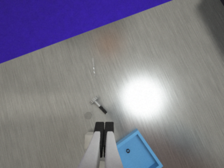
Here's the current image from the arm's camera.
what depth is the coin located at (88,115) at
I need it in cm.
Roughly 35.5 centimeters.

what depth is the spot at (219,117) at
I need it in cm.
Roughly 33.9 centimeters.

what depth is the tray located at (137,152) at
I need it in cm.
Roughly 33.4 centimeters.

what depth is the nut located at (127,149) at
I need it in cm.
Roughly 33.1 centimeters.

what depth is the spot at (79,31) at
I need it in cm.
Roughly 112.4 centimeters.

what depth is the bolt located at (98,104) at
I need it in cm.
Roughly 34.1 centimeters.

